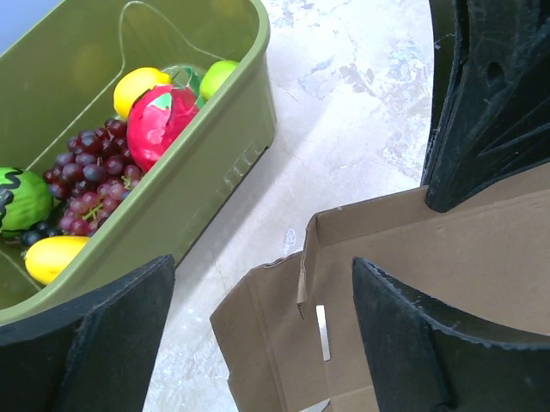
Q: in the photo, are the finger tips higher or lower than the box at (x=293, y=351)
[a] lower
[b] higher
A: b
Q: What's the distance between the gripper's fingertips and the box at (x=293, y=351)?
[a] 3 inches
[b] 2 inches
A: a
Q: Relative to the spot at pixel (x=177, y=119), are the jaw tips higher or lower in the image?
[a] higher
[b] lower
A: b
